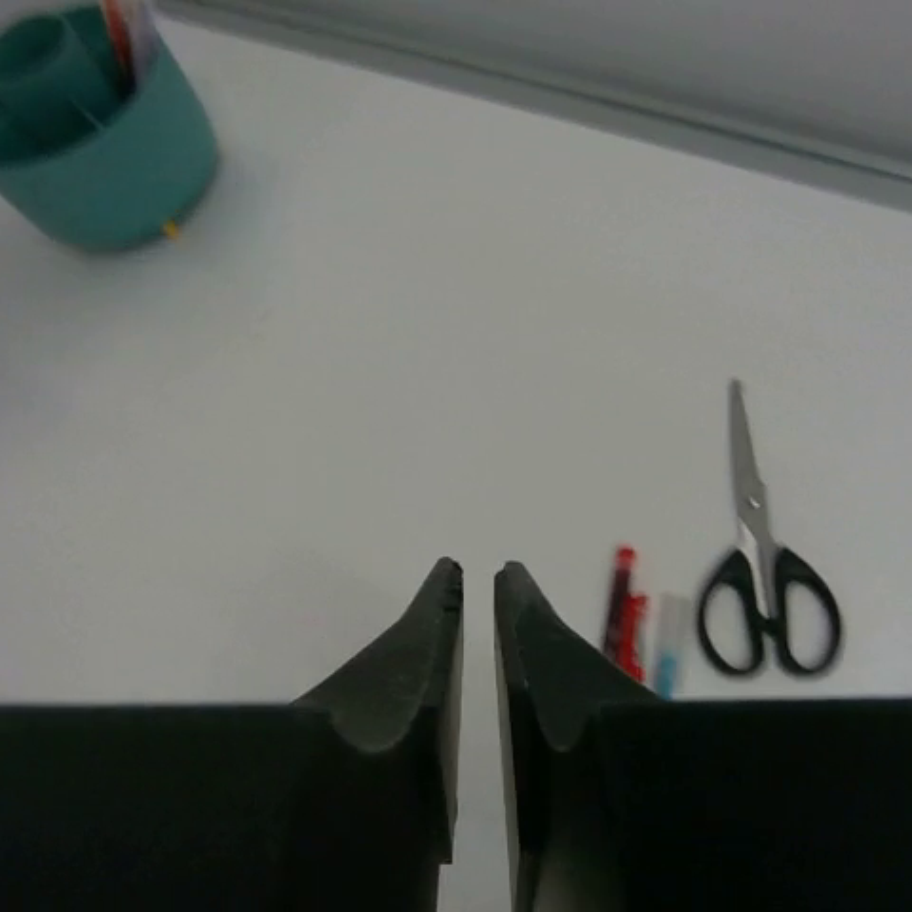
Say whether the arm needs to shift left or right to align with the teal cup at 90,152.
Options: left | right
left
